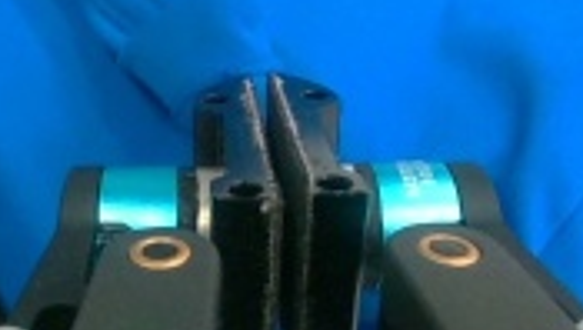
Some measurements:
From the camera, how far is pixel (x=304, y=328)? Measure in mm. ~89 mm
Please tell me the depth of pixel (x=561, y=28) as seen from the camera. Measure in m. ~0.180 m
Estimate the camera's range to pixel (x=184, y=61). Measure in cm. ~14.0 cm
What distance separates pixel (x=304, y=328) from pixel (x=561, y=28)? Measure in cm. ~12.1 cm
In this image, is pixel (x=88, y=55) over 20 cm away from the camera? no
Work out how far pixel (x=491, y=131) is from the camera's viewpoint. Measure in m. ~0.172 m
